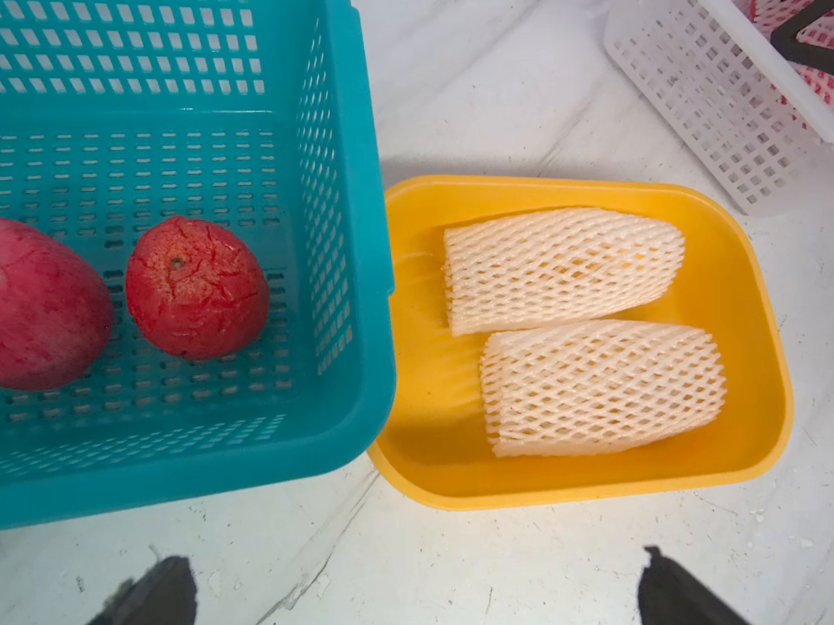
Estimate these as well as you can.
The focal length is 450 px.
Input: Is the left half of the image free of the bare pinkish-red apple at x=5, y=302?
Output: no
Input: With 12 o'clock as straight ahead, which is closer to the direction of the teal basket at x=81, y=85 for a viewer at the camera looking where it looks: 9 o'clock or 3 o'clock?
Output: 9 o'clock
